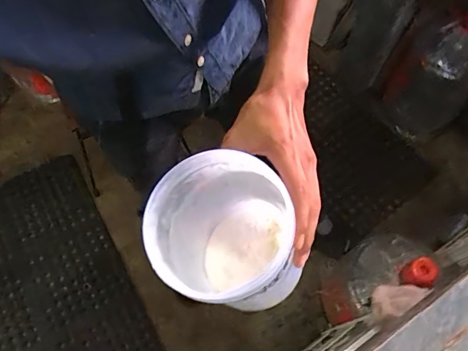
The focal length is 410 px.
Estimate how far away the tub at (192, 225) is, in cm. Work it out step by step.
Edges: (222, 148), (222, 304)
True size ≈ 16.2 cm
Size in the image = 304 - 148 = 156 px
Distance = focal length × true size / size in the image = 410 × 16.2 / 156 = 42.6 cm
